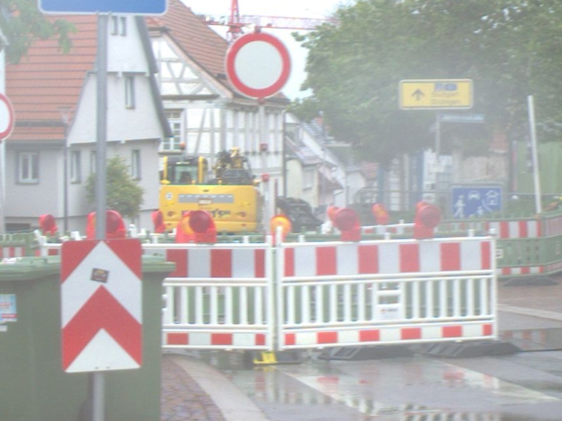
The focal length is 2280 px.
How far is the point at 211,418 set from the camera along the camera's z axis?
42.5ft

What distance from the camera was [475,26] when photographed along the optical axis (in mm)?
41681

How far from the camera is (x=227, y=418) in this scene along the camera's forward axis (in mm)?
12958

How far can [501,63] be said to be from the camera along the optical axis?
137ft

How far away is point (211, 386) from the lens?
1302 centimetres
